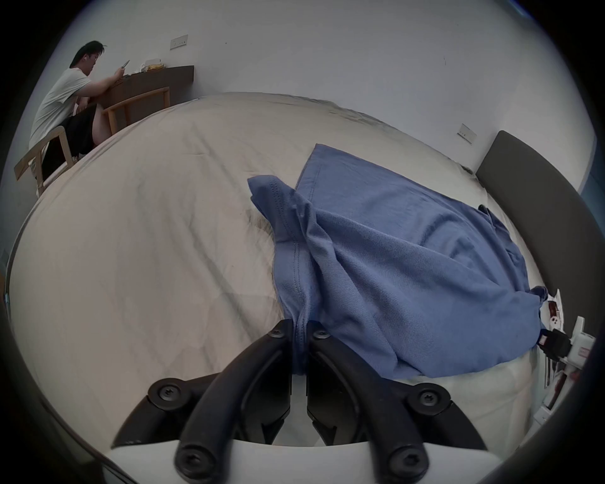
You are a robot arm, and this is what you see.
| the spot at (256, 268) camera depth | 132 mm |
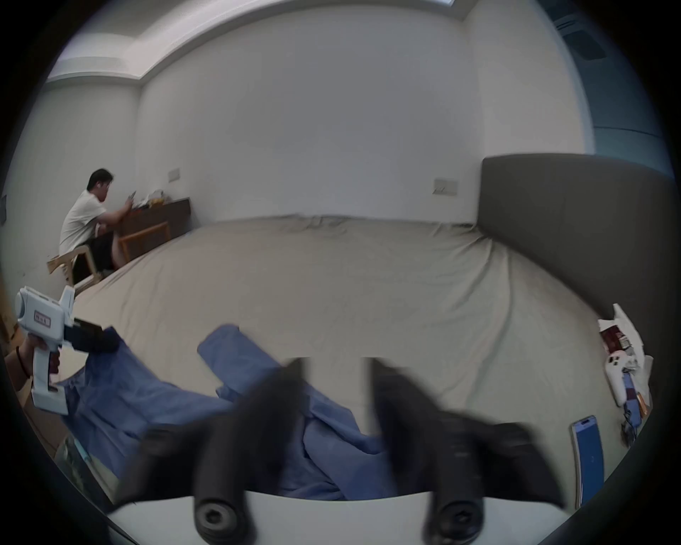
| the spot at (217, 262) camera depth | 630 mm |
